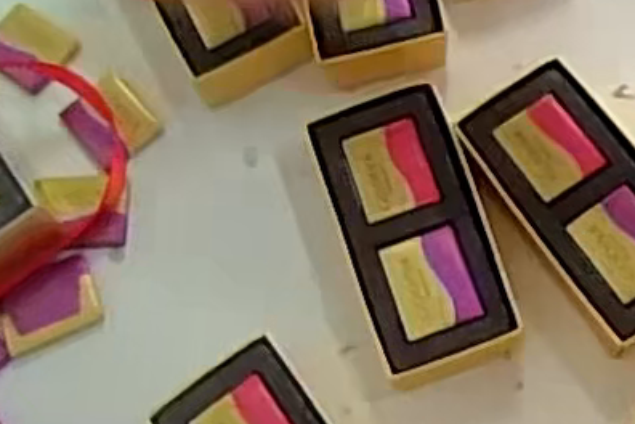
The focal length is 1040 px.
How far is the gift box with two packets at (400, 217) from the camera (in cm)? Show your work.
Endpoints: (371, 98), (464, 367)
Actual span ≈ 11.8 cm
Span in the image = √((464 − 371)² + (367 − 98)²) = 285 px
Depth = focal length × actual span ÷ span in the image = 1040 × 11.8 ÷ 285 = 43.1 cm
